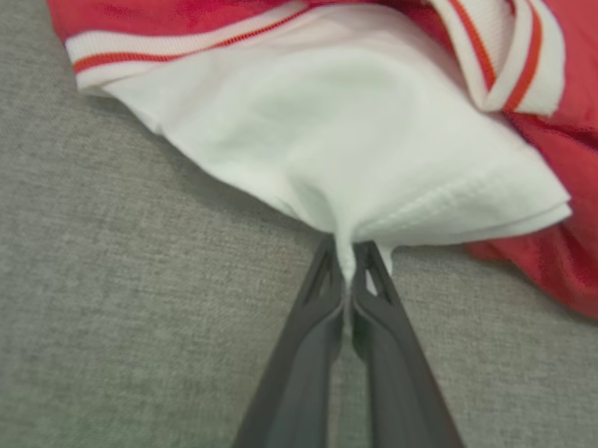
the white cloth seen at 351,153 depth (centimetres) ... 9.0
camera depth of the spot at 411,249 (centimetres) ... 11.2
camera depth of the spot at 308,152 (centimetres) ... 9.5
